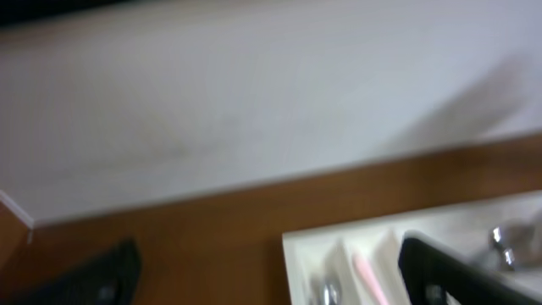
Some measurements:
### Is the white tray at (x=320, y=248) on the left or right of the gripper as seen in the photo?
The white tray at (x=320, y=248)? right.

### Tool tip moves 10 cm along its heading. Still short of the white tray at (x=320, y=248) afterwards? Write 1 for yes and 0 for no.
1

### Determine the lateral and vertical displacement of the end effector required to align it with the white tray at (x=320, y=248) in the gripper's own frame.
You'd move 7.8 cm to the right and 26.0 cm down.

